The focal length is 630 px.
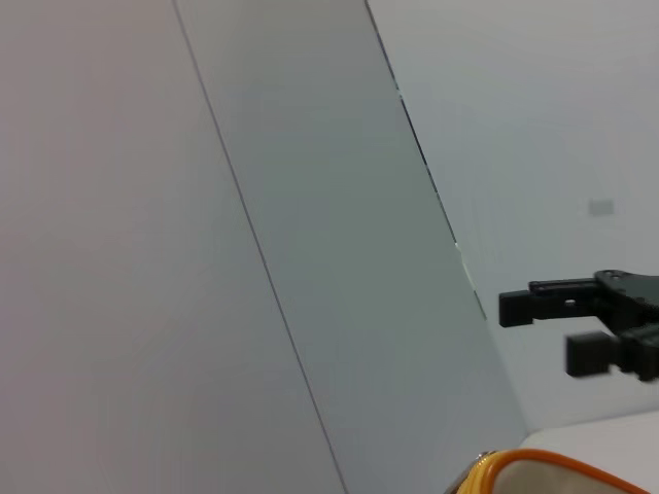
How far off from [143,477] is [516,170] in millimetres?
625

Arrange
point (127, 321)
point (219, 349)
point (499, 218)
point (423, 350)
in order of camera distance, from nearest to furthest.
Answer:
point (127, 321) → point (219, 349) → point (423, 350) → point (499, 218)

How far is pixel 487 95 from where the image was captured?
0.845m

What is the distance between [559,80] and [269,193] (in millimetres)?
431

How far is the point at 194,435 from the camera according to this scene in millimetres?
455

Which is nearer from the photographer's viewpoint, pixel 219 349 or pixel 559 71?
pixel 219 349

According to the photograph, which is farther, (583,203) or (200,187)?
(583,203)

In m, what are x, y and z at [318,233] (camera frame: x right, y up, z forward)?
(-0.004, 0.018, 0.652)

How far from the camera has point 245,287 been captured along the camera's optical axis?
1.775 ft

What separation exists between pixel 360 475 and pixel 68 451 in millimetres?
292

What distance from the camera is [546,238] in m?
0.837

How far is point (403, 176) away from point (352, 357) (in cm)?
30.0

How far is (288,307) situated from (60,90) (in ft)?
0.863

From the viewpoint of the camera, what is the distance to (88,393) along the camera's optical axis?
40.1 cm

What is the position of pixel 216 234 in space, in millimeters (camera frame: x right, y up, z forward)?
(-90, 13, 532)

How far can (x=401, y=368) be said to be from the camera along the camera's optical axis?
694 mm

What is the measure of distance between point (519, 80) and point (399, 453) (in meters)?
0.497

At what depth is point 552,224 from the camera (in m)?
0.830

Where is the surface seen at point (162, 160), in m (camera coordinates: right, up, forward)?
(-0.128, 0.072, 0.503)

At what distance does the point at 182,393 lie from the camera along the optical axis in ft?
1.501

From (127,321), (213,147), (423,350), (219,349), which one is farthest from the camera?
(423,350)

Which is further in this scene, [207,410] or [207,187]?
[207,187]

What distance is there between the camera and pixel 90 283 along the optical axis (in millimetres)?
422
